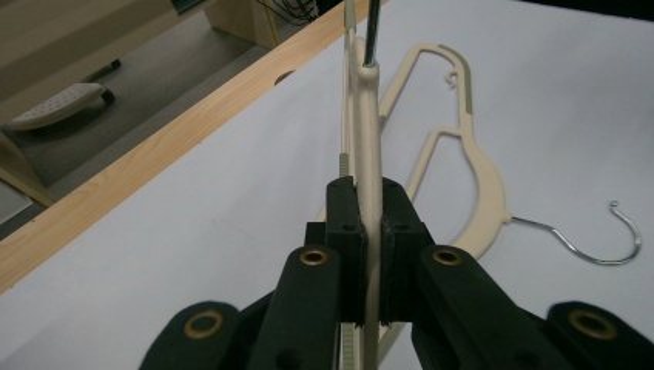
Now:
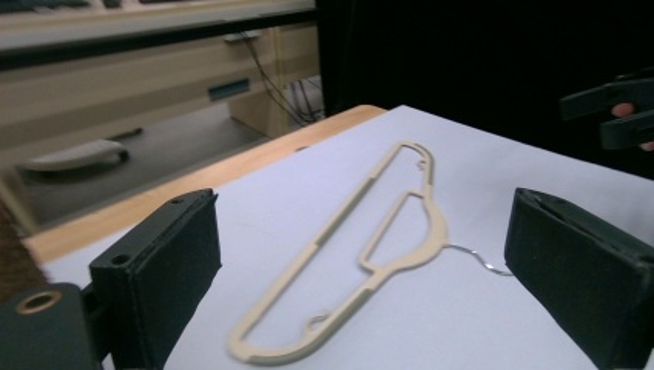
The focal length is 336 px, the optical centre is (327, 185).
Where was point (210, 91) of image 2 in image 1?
[174, 2]
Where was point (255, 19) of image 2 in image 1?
out of view
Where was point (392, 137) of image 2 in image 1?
[407, 39]
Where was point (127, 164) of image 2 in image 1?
[114, 106]
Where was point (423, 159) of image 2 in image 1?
[453, 70]
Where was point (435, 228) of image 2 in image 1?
[487, 191]
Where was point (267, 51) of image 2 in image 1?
out of view
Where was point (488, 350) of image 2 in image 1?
out of view
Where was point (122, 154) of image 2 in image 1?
[105, 96]
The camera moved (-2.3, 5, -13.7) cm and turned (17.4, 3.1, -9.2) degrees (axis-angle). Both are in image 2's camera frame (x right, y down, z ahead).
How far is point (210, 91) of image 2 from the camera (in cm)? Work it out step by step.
Same point in image 1: (174, 2)
Lens distortion: small
Corrected for the turn = (174, 2) rotated by (-17.4, -3.1, 9.2) degrees = (192, 95)
Shift in x = 192 - 210 = -18 px
Pixels from centre = 192 - 327 = -135 px
Depth = (focal length * move right - pixels from centre * move ahead) / shift = (336 * (-2.3) - (-135) * (-13.7)) / (-18) = (-772.8 - 1849.5) / (-18) = -2622.3 / (-18) = 145.7 cm
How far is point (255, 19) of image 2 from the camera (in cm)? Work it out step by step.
Same point in image 1: out of view, so can't triangulate
Depth: about 114.2 cm
